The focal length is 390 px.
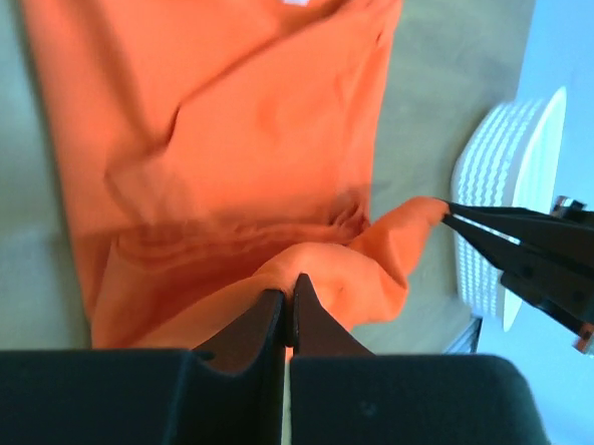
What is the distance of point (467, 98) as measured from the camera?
501mm

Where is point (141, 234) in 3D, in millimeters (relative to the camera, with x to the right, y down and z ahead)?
(-76, 6, 195)

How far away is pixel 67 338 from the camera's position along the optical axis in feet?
0.593

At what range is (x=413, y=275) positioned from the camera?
49.3 cm

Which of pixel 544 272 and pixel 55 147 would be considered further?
pixel 544 272

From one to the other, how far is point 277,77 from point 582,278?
0.206 meters

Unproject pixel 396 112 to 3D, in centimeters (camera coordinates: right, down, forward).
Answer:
(9.4, -10.3, 36.9)

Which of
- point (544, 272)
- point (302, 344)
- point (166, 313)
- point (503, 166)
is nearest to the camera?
point (302, 344)

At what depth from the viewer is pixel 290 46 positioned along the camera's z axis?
235 millimetres

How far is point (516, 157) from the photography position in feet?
1.475

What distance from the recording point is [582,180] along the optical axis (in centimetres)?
66.3

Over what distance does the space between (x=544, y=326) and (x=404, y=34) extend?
67.9 centimetres

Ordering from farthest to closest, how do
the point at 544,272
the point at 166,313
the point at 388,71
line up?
the point at 388,71 → the point at 544,272 → the point at 166,313

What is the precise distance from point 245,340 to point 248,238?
162 millimetres

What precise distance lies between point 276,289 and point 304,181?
0.520ft

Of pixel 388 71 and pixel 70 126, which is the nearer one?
pixel 70 126

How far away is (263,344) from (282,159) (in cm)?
18.7

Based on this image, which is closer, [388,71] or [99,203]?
[99,203]

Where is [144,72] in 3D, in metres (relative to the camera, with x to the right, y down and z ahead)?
(-0.067, -0.066, 0.175)

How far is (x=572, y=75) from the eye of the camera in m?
0.647

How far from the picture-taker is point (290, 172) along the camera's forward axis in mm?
263

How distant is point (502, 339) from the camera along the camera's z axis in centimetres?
81.4

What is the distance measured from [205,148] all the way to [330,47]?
0.375 feet
